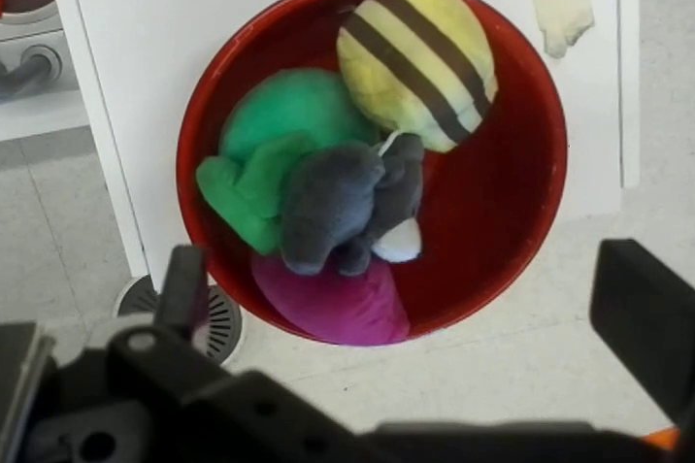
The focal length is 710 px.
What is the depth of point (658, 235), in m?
1.250
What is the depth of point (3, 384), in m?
0.102
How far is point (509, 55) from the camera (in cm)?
27.8
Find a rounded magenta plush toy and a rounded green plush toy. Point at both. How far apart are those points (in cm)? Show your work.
Rounded magenta plush toy: at (340, 305), depth ≈ 28.4 cm
Rounded green plush toy: at (291, 112), depth ≈ 28.2 cm
Gap across the image ≈ 7.9 cm
Depth gap = 28.4 − 28.2 = 0.2 cm
Straight-line distance = √(gap across the image² + depth gap²) = √(7.9² + 0.2²) = 7.9 cm
